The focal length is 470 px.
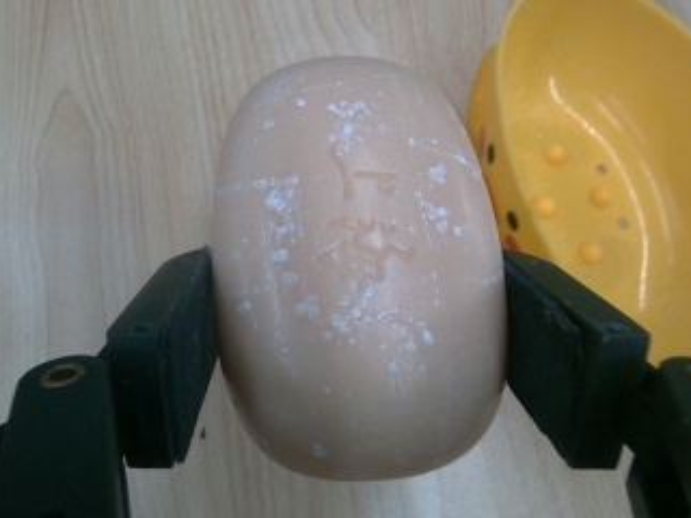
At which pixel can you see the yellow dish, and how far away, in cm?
[616,171], 16.4 cm

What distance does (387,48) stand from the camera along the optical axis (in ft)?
0.66

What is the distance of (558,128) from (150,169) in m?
0.15

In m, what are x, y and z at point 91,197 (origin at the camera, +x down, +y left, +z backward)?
(-0.023, 0.096, -0.172)

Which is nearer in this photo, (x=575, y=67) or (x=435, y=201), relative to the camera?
(x=435, y=201)

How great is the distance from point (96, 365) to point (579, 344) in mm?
70

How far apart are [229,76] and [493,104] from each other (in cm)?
11.1

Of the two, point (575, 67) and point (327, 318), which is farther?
point (575, 67)

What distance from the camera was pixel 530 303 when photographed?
0.265 ft

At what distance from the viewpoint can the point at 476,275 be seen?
8.1cm

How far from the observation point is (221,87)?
0.623ft

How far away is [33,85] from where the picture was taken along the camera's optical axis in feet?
0.60

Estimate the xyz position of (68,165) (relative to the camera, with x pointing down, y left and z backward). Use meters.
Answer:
(-0.036, 0.107, -0.174)

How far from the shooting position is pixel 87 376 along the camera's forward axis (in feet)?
0.20

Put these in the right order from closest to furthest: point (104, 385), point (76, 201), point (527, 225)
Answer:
point (104, 385), point (527, 225), point (76, 201)

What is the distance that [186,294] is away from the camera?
2.91 inches

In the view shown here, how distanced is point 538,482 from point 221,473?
4.14 inches

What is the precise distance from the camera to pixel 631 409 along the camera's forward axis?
6.9cm

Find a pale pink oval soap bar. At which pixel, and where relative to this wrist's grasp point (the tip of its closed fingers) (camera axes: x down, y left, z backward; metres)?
[357, 260], offset (-0.006, 0.000, 0.037)
